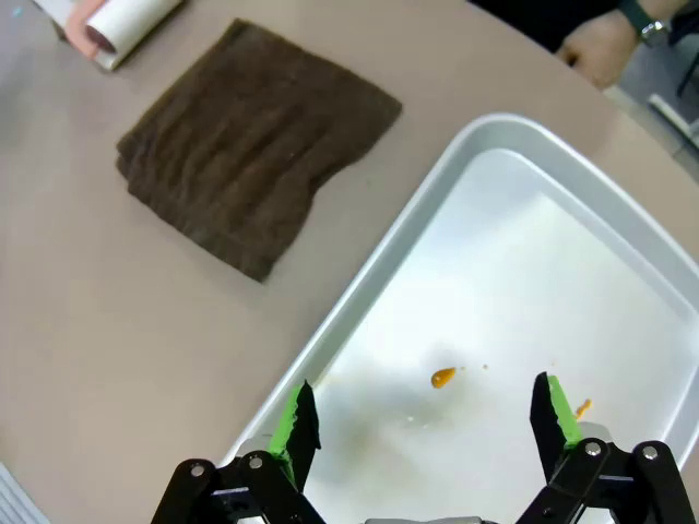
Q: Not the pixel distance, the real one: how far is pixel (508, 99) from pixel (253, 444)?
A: Roughly 29.3cm.
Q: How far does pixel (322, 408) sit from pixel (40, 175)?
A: Roughly 30.8cm.
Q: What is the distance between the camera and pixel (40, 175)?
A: Roughly 27.2cm.
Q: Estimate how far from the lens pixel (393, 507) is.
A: Roughly 22.7cm.
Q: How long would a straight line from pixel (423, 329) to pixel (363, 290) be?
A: Roughly 4.7cm.
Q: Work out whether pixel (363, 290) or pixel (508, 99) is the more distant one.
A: Pixel (508, 99).
